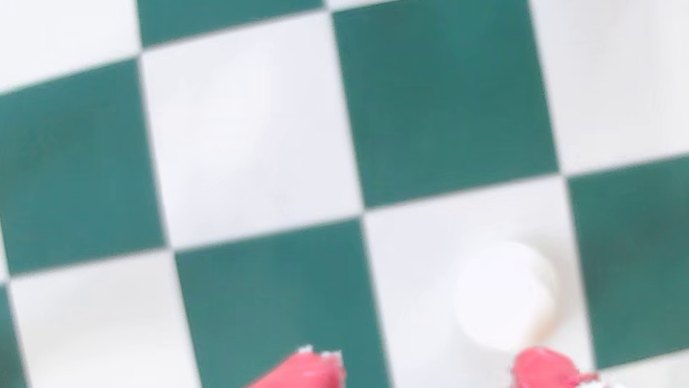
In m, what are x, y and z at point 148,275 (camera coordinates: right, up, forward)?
(-0.037, -0.015, 0.165)

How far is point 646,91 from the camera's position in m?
0.157

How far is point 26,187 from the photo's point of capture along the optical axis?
16.6cm

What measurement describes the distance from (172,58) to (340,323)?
0.058 metres

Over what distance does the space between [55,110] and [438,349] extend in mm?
86

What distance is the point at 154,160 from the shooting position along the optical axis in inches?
6.47

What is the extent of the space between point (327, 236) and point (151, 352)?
0.041 meters

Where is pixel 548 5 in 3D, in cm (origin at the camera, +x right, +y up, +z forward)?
(3.7, 3.5, 15.8)

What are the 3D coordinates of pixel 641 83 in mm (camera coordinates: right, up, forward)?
(54, 21, 157)

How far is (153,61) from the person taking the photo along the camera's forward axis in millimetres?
164

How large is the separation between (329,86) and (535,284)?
2.02 inches

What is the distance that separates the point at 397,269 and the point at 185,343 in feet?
0.139

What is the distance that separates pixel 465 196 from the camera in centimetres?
16.0

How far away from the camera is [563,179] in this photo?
0.159 m

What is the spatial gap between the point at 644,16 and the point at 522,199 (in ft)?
0.136

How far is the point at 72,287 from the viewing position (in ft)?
0.545

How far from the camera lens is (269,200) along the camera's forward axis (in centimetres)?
16.3

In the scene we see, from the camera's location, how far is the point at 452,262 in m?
0.160
